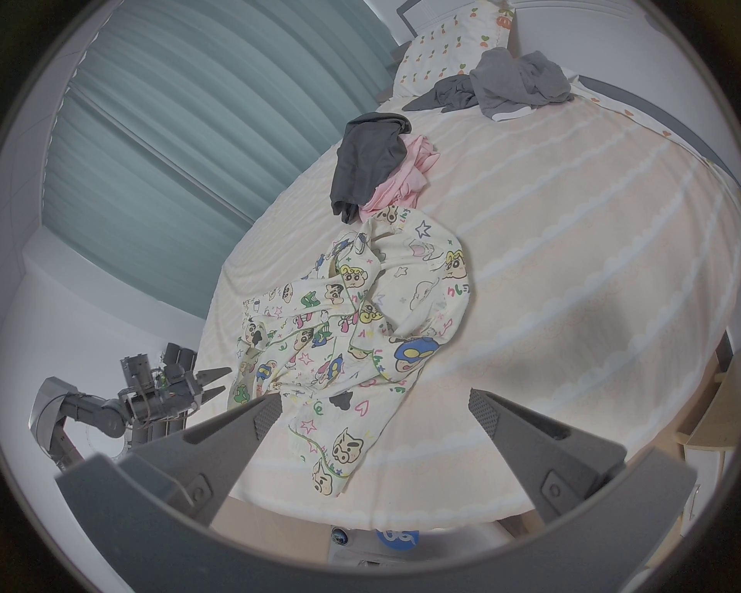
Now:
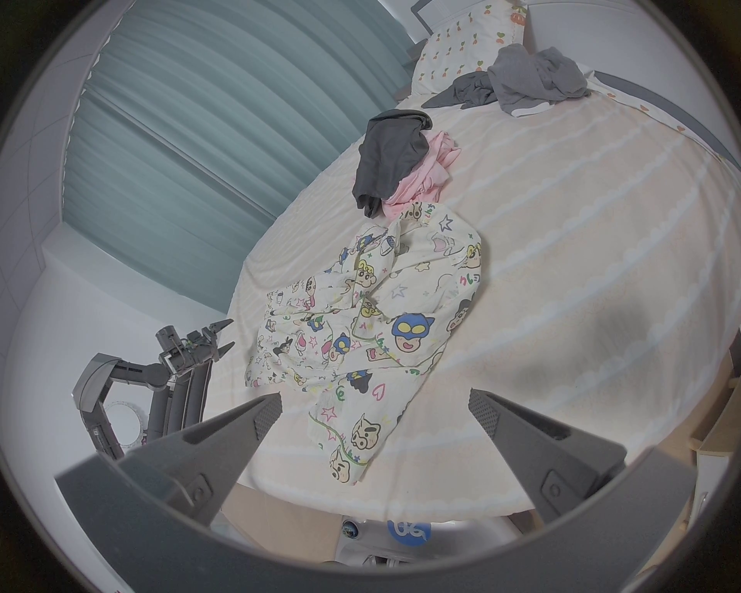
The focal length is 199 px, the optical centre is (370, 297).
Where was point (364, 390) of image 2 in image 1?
[345, 407]
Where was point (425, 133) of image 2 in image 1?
[403, 137]
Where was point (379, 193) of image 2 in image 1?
[355, 199]
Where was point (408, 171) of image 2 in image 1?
[385, 177]
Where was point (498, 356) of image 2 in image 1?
[475, 368]
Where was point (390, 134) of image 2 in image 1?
[368, 138]
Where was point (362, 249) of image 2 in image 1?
[338, 254]
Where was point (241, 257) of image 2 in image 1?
[219, 261]
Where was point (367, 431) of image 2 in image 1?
[350, 446]
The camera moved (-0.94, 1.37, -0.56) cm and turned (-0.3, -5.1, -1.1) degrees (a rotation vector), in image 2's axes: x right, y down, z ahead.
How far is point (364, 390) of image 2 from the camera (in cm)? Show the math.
Match in image 1: (345, 407)
Lens distortion: too large to triangulate
Depth ~ 24.9 cm
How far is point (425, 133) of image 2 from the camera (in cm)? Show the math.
Match in image 1: (403, 137)
Lens distortion: too large to triangulate
Depth ~ 34.2 cm
